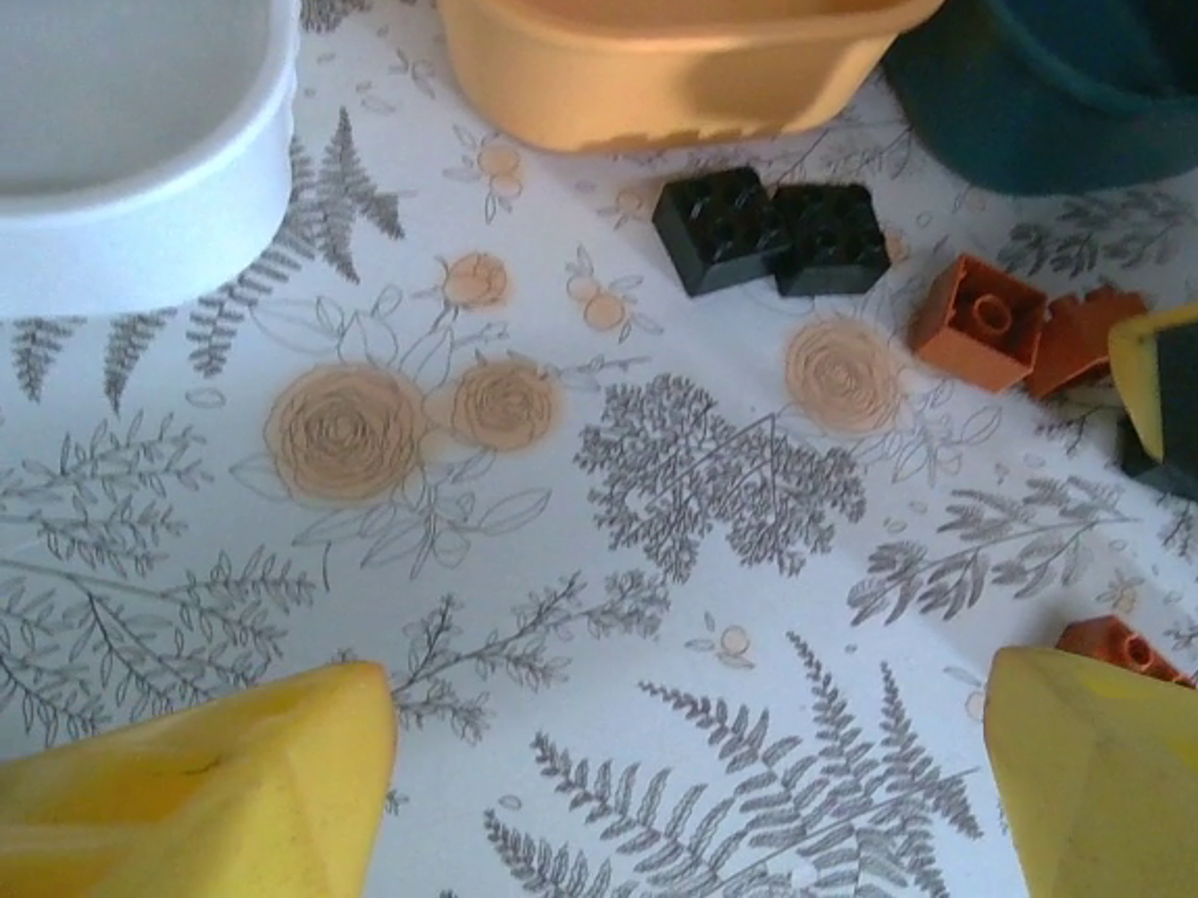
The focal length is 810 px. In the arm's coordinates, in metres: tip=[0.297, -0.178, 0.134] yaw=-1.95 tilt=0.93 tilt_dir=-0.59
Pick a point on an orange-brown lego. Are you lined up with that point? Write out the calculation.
Orange-brown lego: pixel (980, 319)
Going straight down, the gripper lands at: (563, 745)
Error right in the image ≈ 0.120 m
Error up in the image ≈ 0.120 m
Image right, in the arm's axes = (cos(yaw), sin(yaw)) = (cos(-1.95), sin(-1.95)) = (-0.370, -0.929)
Image up, in the arm's axes = (-sin(yaw), cos(yaw)) = (0.929, -0.370)
Move = error right · image right + error up · image up = 0.120 · (-0.370, -0.929) + 0.120 · (0.929, -0.370) = (0.067, -0.156) m
Goal = tip + move = (0.297, -0.178) + (0.067, -0.156) = (0.364, -0.334) m
Distance to move = √(0.067² + (-0.156)²) = 0.170 m
Lined up (within 0.02 m)? 0.170 ≥ 0.02, so no
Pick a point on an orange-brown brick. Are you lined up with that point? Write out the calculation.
Orange-brown brick: pixel (1105, 638)
Going straight down, the gripper lands at: (563, 745)
Error right in the image ≈ 0.147 m
Error up in the image ≈ 0.025 m
Image right, in the arm's axes = (cos(yaw), sin(yaw)) = (cos(-1.95), sin(-1.95)) = (-0.370, -0.929)
Image up, in the arm's axes = (-sin(yaw), cos(yaw)) = (0.929, -0.370)
Move = error right · image right + error up · image up = 0.147 · (-0.370, -0.929) + 0.025 · (0.929, -0.370) = (-0.031, -0.146) m
Goal = tip + move = (0.297, -0.178) + (-0.031, -0.146) = (0.266, -0.324) m
Distance to move = √((-0.031)² + (-0.146)²) = 0.149 m
Lined up (within 0.02 m)? 0.149 ≥ 0.02, so no
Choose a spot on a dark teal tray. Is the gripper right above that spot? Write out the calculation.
Dark teal tray: pixel (1182, 23)
Going straight down, the gripper lands at: (563, 745)
Error right in the image ≈ 0.246 m
Error up in the image ≈ 0.280 m
Image right, in the arm's axes = (cos(yaw), sin(yaw)) = (cos(-1.95), sin(-1.95)) = (-0.370, -0.929)
Image up, in the arm's axes = (-sin(yaw), cos(yaw)) = (0.929, -0.370)
Move = error right · image right + error up · image up = 0.246 · (-0.370, -0.929) + 0.280 · (0.929, -0.370) = (0.169, -0.332) m
Goal = tip + move = (0.297, -0.178) + (0.169, -0.332) = (0.466, -0.510) m
Distance to move = √(0.169² + (-0.332)²) = 0.373 m
Lined up (within 0.02 m)? 0.373 ≥ 0.02, so no
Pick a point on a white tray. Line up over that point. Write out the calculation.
White tray: pixel (146, 42)
Going straight down, the gripper lands at: (563, 745)
Error right in the image ≈ -0.135 m
Error up in the image ≈ 0.192 m
Image right, in the arm's axes = (cos(yaw), sin(yaw)) = (cos(-1.95), sin(-1.95)) = (-0.370, -0.929)
Image up, in the arm's axes = (-sin(yaw), cos(yaw)) = (0.929, -0.370)
Move = error right · image right + error up · image up = -0.135 · (-0.370, -0.929) + 0.192 · (0.929, -0.370) = (0.228, 0.054) m
Goal = tip + move = (0.297, -0.178) + (0.228, 0.054) = (0.525, -0.124) m
Distance to move = √(0.228² + 0.054²) = 0.234 m
Lined up to begin with (within 0.02 m)? 0.234 ≥ 0.02, so no
